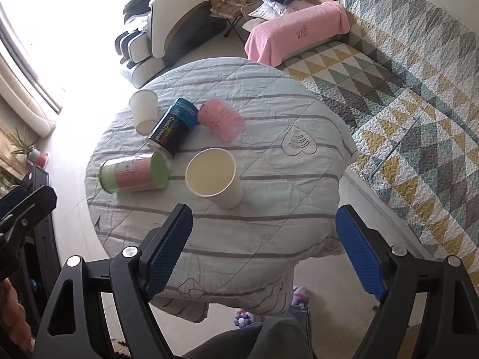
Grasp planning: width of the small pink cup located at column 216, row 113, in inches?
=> The width of the small pink cup located at column 216, row 113 is 2.3 inches.
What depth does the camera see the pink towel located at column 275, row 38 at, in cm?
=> The estimated depth of the pink towel located at column 275, row 38 from the camera is 90.3 centimetres.
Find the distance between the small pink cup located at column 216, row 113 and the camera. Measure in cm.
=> The distance between the lens and the small pink cup located at column 216, row 113 is 37.9 centimetres.
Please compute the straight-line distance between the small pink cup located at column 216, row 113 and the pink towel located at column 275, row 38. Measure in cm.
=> The distance of the small pink cup located at column 216, row 113 from the pink towel located at column 275, row 38 is about 70.4 centimetres.
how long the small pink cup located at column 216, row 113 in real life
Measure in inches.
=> The overall length of the small pink cup located at column 216, row 113 works out to 3.4 inches.
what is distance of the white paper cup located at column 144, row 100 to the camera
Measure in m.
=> The distance from the camera to the white paper cup located at column 144, row 100 is 0.424 metres.
